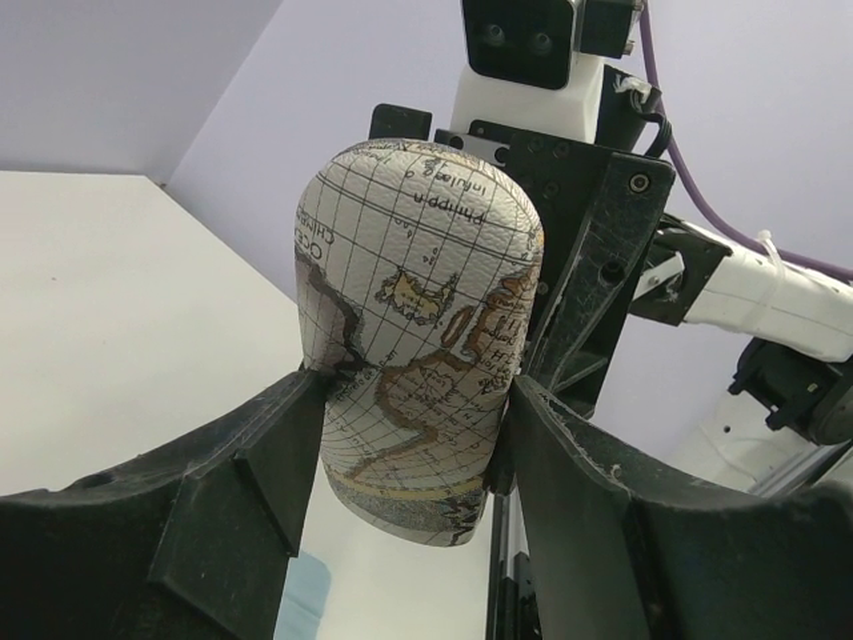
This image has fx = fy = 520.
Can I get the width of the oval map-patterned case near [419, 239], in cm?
Just about 5.8 cm.
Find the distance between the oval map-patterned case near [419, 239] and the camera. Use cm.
I'd estimate 11.6 cm.
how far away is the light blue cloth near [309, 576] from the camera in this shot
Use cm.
The depth is 43.0 cm.
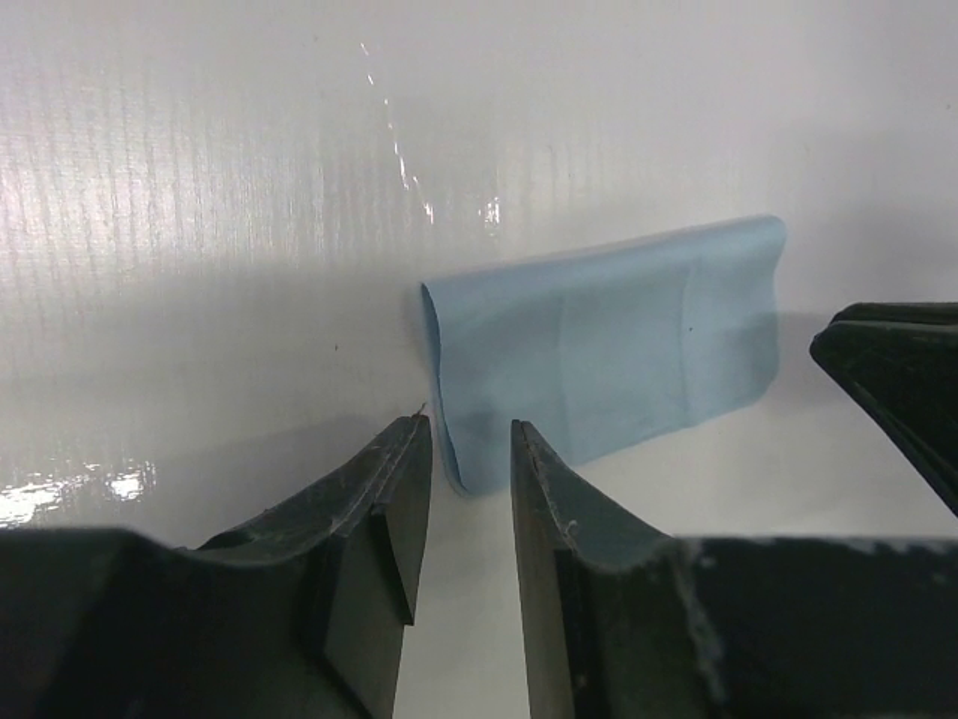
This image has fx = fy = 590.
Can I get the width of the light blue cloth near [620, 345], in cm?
Just about 6.7 cm.
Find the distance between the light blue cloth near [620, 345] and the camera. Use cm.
I'd estimate 19.0 cm.
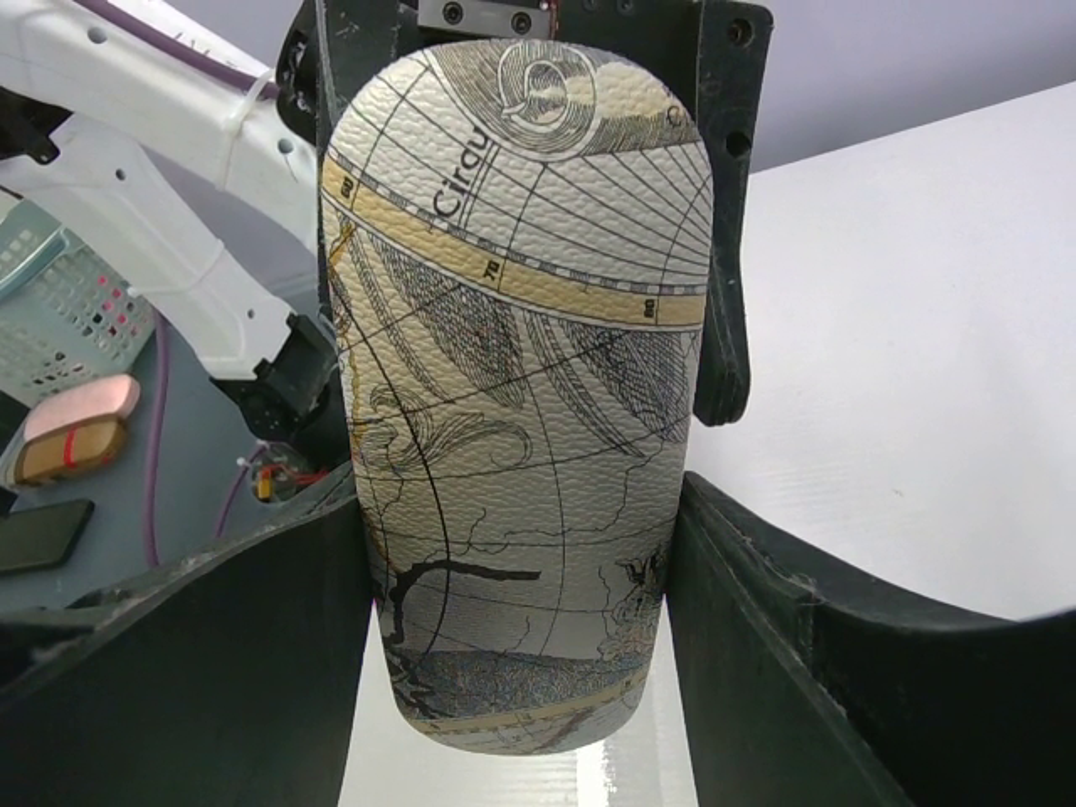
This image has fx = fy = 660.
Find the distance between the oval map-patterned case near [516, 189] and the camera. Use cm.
I'd estimate 8.9 cm.
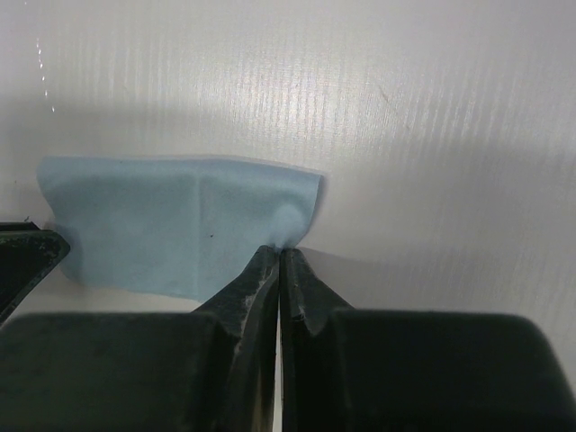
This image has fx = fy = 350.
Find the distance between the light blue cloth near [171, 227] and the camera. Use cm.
I'd estimate 16.5 cm.
